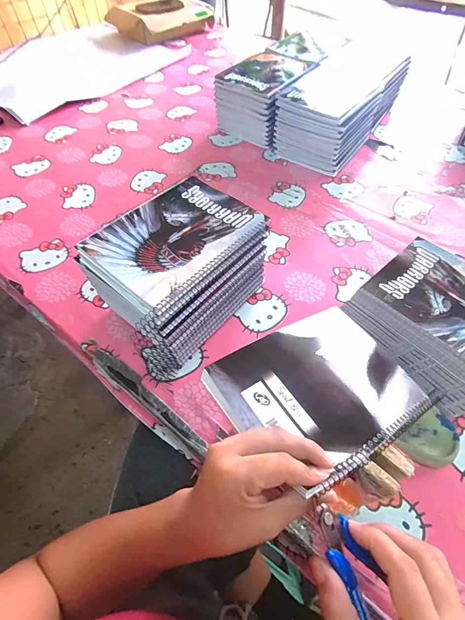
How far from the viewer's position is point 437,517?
0.35m

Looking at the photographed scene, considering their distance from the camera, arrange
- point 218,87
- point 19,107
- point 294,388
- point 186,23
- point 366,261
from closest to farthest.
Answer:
point 294,388 < point 366,261 < point 218,87 < point 19,107 < point 186,23

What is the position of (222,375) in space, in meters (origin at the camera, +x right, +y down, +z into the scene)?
(-0.010, 0.064, 0.319)

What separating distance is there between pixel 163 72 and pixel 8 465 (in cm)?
153.6

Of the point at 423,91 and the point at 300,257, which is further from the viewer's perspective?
the point at 423,91

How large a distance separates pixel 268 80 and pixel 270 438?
790 mm

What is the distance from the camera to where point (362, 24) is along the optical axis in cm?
141.0

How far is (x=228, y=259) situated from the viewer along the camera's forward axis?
0.40m

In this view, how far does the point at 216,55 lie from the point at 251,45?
10.41 inches

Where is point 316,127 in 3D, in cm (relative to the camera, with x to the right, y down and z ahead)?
(17.5, -38.3, 68.1)

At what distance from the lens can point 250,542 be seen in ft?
0.74

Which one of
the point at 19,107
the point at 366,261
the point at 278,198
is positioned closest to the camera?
the point at 366,261

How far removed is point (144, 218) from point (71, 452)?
3.737ft

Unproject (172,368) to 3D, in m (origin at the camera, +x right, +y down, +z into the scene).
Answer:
(-0.083, 0.081, 0.444)

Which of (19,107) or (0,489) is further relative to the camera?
(0,489)

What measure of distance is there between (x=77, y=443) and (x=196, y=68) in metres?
1.39

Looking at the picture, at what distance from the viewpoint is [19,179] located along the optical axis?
0.71 metres

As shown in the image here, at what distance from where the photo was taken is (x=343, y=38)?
1427 mm

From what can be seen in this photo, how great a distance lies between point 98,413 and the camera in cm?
127.1

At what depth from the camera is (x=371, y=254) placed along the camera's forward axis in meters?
0.58

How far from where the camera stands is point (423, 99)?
94.8 centimetres

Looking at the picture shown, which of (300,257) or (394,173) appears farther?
(394,173)

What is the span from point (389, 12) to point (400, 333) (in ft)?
5.53
